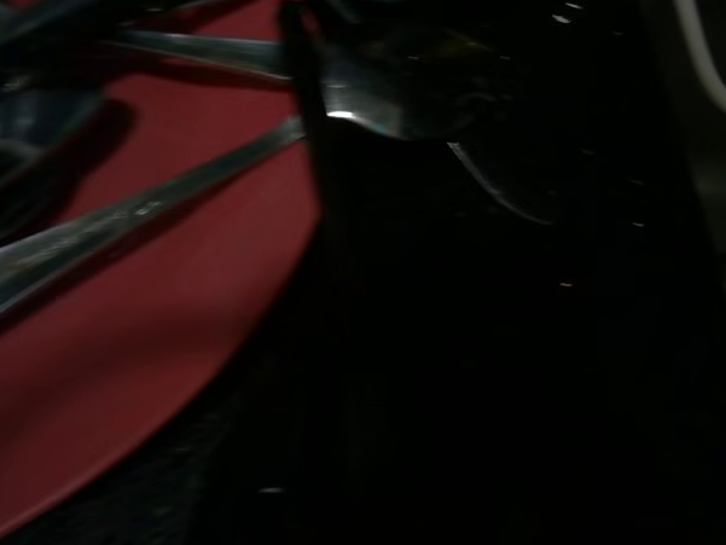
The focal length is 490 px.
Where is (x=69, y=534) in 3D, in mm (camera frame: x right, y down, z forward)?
(-51, 45, 85)

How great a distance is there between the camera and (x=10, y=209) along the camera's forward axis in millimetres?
108

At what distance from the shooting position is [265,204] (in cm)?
10.6

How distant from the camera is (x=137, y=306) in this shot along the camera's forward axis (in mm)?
99

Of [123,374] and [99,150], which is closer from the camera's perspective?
[123,374]

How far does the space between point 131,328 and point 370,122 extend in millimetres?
68

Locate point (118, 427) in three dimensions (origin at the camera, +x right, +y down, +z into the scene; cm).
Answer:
(-4.2, 2.7, 8.6)

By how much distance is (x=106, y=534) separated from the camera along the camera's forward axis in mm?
85

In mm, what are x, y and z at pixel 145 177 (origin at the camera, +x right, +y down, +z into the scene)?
(-51, -22, 116)

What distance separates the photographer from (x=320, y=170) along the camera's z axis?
107mm

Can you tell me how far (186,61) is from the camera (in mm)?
126

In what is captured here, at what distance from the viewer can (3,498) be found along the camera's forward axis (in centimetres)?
8.4

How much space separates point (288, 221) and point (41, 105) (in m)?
0.07

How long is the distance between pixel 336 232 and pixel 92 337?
0.170 feet

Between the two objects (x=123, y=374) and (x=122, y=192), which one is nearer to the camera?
(x=123, y=374)

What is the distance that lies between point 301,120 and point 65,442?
80 mm

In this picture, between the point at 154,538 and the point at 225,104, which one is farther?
the point at 225,104

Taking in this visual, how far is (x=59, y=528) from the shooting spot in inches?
3.33

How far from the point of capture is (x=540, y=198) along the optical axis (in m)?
0.13

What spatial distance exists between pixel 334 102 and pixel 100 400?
0.263 feet

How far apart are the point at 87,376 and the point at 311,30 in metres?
0.09
